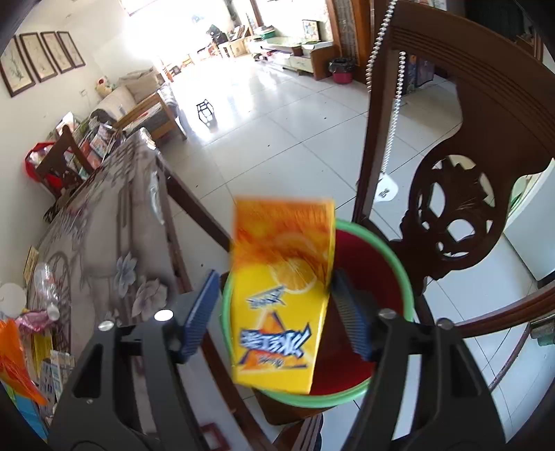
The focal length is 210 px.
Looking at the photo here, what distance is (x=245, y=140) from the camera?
1.619m

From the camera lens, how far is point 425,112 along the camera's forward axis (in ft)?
4.330

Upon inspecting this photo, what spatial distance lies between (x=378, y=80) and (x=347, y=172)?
0.986 meters

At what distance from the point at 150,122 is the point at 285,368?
225.6cm

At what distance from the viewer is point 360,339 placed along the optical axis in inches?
2.72

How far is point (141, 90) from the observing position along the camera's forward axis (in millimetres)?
2341

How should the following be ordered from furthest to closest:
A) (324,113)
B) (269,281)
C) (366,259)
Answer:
1. (324,113)
2. (366,259)
3. (269,281)

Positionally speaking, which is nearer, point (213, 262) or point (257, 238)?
point (257, 238)

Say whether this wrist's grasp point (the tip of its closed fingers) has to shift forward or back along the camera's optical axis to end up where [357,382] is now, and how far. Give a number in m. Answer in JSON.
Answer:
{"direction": "forward", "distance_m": 0.049}

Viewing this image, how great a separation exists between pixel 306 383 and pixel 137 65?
399.3 centimetres

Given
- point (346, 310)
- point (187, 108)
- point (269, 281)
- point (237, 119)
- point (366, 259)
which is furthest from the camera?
point (187, 108)

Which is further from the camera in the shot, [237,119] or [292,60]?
[292,60]

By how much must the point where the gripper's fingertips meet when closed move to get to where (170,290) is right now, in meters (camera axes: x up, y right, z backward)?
(-0.053, -0.131, -0.099)

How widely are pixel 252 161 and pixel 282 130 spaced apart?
1.214ft

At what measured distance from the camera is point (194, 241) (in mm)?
1204

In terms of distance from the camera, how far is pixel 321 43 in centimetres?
173.9

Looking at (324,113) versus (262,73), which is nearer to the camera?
(324,113)

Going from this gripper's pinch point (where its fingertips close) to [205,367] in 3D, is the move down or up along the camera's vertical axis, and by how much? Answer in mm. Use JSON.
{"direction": "down", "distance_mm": 122}

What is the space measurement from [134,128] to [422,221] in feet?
7.561

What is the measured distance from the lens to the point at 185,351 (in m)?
0.061

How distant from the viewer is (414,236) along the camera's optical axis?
308mm

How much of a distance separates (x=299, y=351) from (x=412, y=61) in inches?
89.37

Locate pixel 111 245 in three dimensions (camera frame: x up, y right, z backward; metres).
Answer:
(-0.046, -0.270, -0.271)

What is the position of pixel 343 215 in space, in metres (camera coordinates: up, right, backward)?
(0.009, 0.342, -1.037)

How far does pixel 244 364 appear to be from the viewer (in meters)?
0.111

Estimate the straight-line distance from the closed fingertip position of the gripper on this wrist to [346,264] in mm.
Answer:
227

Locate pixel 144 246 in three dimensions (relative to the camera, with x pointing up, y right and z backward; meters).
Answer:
(-0.040, -0.180, -0.250)
